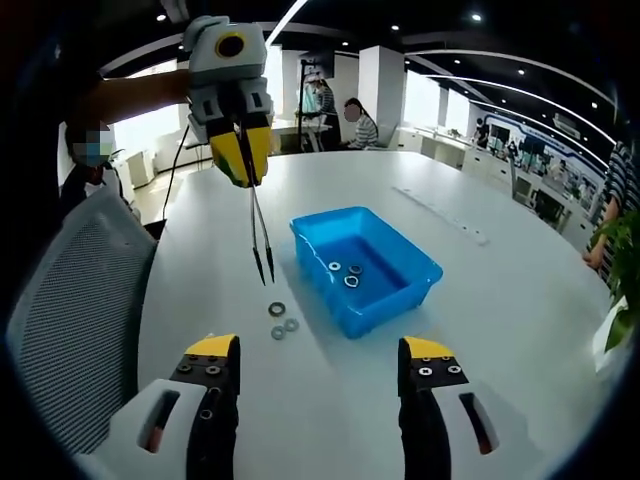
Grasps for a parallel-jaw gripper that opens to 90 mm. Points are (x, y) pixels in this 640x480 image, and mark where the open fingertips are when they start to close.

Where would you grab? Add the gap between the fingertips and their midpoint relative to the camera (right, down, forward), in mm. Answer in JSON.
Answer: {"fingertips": [[296, 284], [338, 272]], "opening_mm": 52, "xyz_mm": [-4, 37, 233]}

